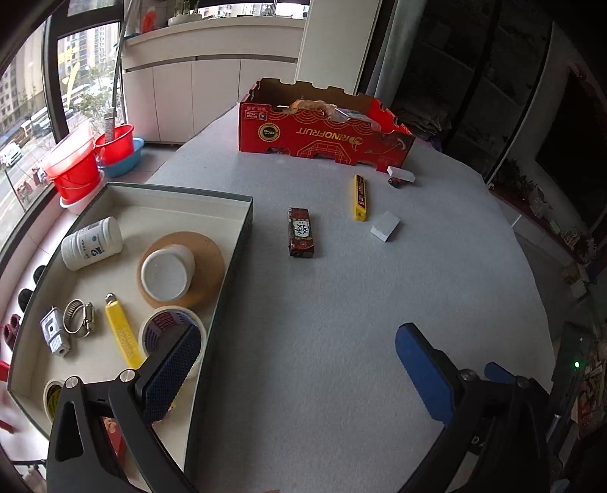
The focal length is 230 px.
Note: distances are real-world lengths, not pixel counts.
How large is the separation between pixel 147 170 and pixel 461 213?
58.36 inches

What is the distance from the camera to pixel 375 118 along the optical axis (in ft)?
1.488

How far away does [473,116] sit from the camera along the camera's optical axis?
0.951m

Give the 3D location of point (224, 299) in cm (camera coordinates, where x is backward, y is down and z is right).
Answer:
(-18.2, 3.3, -6.0)

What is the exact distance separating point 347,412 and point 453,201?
0.424 m

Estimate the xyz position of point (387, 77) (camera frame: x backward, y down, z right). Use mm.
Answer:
(-623, -676, 332)

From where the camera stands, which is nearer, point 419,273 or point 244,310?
point 244,310

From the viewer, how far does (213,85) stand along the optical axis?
90.2cm

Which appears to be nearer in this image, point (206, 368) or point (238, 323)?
point (206, 368)

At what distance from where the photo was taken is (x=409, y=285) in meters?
0.239

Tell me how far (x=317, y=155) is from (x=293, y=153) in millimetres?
40

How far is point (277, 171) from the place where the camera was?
12.79 inches

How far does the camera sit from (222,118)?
43.3 cm

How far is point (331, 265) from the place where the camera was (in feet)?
0.782

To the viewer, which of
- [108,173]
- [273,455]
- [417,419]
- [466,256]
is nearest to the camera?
[273,455]

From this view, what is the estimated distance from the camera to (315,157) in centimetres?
36.8

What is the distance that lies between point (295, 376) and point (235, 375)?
48 millimetres

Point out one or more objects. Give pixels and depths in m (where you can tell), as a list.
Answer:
- white bottle [91,243]
- dark red box [301,232]: 0.242 m
- white block [401,175]: 0.355 m
- white cup [167,271]: 0.131 m
- dark-walled tray [231,266]: 0.185 m
- red cardboard fruit box [323,138]: 0.332 m
